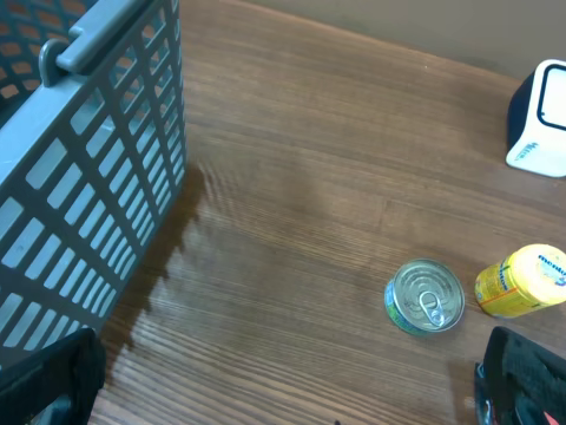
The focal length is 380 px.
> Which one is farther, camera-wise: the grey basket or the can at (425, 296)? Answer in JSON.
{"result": "can"}
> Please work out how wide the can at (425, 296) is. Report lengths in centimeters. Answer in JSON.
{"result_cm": 7.4}
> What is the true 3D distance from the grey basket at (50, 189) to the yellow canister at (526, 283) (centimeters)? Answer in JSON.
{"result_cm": 37.8}
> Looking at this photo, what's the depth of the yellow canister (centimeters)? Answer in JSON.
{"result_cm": 34.7}
